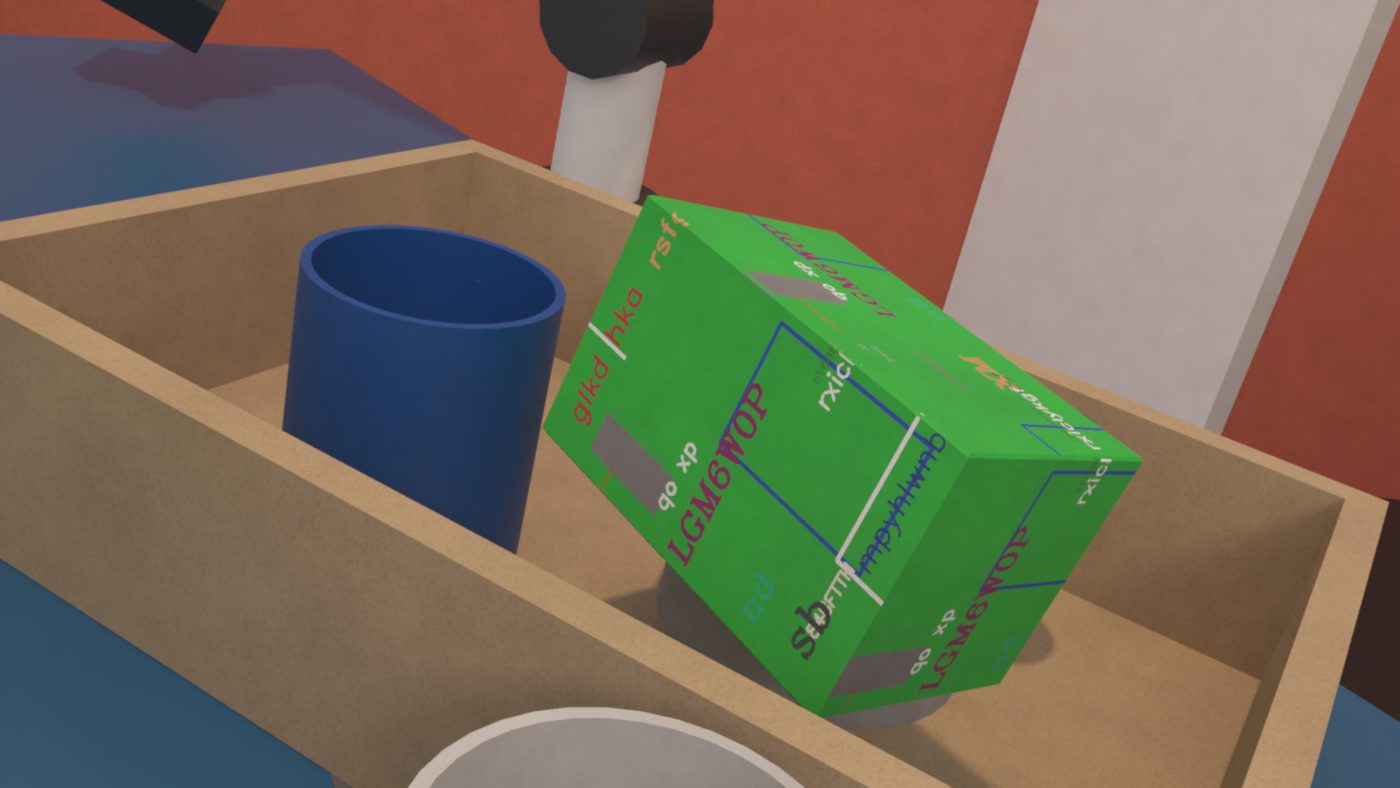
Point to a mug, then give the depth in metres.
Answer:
[426,377], 0.383 metres

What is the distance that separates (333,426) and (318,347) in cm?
2.3

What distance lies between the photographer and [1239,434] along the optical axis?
310.3 cm

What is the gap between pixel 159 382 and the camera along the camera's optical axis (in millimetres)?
350

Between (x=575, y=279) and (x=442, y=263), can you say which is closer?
(x=442, y=263)

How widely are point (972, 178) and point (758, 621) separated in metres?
2.516

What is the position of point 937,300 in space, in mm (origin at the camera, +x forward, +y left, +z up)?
(2845, -480, 189)

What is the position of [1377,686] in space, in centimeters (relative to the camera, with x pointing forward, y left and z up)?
(244.5, -117.6, -50.8)

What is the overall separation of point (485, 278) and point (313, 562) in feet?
0.461

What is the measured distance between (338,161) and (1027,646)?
486 millimetres

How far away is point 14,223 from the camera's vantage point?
1.373ft

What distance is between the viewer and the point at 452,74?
2501 millimetres

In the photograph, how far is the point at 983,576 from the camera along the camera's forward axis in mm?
320

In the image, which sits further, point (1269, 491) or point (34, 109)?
point (34, 109)

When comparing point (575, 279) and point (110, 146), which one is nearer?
point (575, 279)

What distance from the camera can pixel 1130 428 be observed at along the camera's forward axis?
478mm

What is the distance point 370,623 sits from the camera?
32.6 cm

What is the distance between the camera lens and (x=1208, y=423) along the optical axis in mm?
2295
